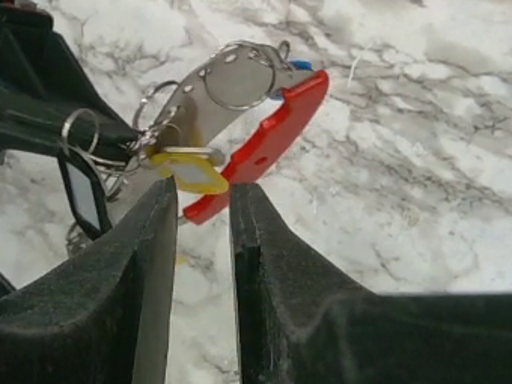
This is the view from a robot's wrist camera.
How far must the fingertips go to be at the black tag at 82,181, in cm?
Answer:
It's 8 cm.
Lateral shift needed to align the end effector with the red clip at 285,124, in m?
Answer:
0.03 m right, approximately.
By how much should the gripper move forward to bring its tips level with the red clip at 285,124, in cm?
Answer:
Around 6 cm forward.
